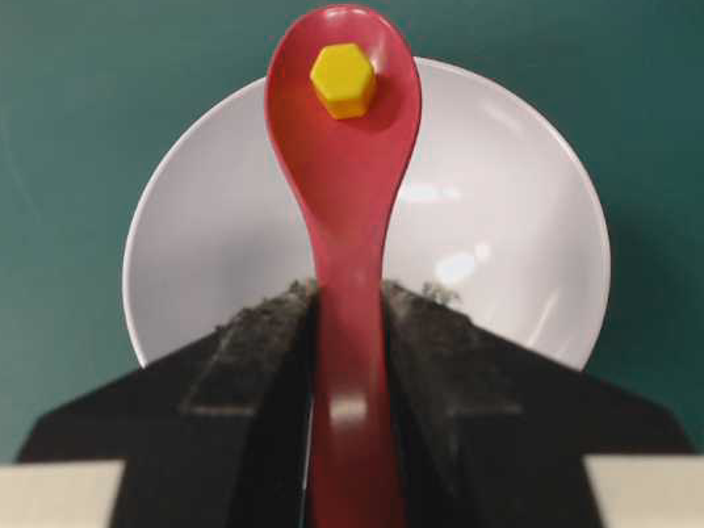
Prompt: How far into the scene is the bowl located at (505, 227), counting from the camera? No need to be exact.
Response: About 12 inches.

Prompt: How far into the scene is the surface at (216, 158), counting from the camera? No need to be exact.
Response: About 12 inches.

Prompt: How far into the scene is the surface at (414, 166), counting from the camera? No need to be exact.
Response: About 13 inches.

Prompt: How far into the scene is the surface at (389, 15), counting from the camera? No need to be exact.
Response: About 16 inches.

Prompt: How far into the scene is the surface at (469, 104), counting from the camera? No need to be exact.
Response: About 12 inches.

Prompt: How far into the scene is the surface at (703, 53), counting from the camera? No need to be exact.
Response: About 15 inches.

